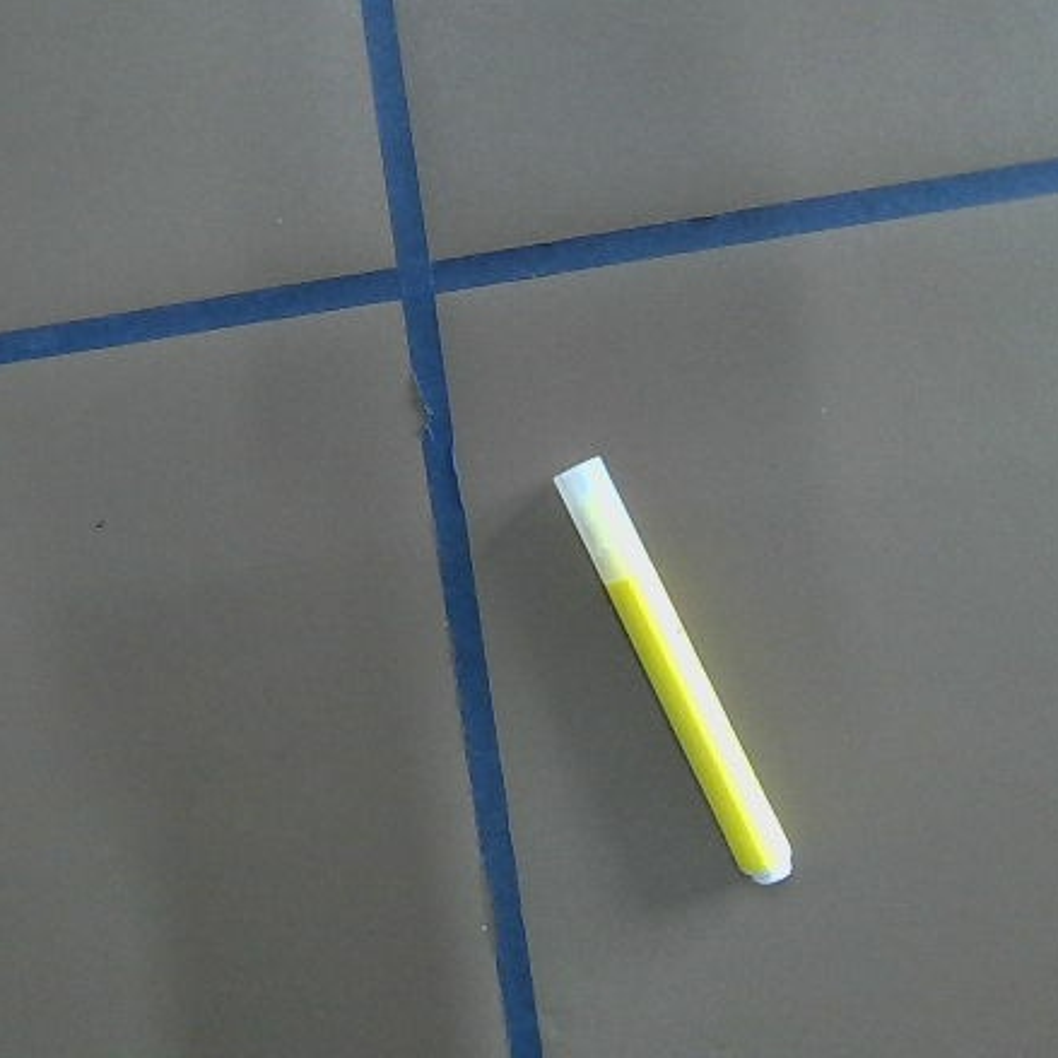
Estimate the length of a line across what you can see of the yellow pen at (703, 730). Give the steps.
Real size ≈ 13.3 cm
Endpoints: (576, 465), (775, 880)
Apparent size = √((775 − 576)² + (880 − 465)²) = 460 px
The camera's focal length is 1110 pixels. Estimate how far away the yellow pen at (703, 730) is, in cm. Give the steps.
Distance from the camera = focal length × real size / apparent size = 1110 × 13.3 / 460 = 32.1 cm
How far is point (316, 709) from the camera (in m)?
0.344
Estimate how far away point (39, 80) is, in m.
0.353
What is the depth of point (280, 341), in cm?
34.6
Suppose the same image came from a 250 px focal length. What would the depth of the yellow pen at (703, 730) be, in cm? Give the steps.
Distance from the camera = focal length × real size / apparent size = 250 × 13.3 / 460 = 7.2 cm
